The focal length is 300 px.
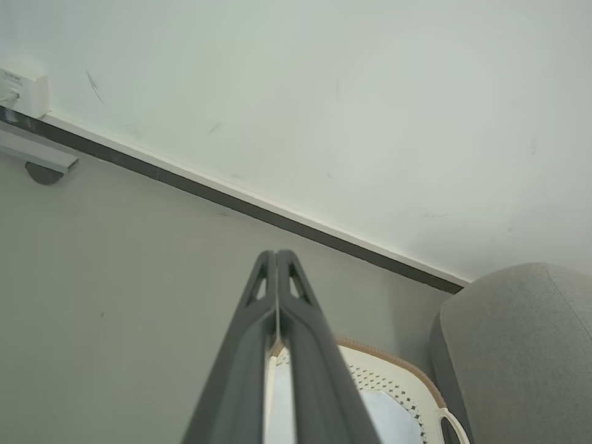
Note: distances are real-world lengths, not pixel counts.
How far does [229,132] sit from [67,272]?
42.7cm

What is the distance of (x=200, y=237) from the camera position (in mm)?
688

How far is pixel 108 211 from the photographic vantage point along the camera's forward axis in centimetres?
62.4

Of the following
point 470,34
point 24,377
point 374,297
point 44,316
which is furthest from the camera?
point 374,297

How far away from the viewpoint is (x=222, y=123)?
660 millimetres

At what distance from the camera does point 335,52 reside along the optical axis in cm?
56.8

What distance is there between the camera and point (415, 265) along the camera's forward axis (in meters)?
0.88

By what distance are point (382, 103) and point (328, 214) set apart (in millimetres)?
292

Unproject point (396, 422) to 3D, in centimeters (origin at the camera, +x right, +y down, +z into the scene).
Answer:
(16.9, 33.6, 49.8)

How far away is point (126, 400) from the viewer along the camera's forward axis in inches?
16.05

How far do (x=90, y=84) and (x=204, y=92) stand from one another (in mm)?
252

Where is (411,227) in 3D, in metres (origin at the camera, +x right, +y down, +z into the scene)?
(0.298, 0.014, 0.811)

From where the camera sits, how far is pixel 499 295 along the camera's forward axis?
0.57 meters

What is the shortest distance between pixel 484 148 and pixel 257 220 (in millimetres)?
545

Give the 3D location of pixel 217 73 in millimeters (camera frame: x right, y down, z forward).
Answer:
(-157, -295, 596)

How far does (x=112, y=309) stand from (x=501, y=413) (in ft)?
2.16

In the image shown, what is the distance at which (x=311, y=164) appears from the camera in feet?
2.34

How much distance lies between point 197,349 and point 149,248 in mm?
239

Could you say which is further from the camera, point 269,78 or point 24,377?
point 269,78

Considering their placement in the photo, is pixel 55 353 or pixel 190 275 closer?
pixel 55 353

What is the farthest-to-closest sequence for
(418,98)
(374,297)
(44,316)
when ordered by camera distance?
1. (374,297)
2. (418,98)
3. (44,316)

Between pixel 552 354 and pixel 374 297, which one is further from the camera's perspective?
pixel 374 297

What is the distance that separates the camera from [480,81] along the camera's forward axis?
23.14 inches
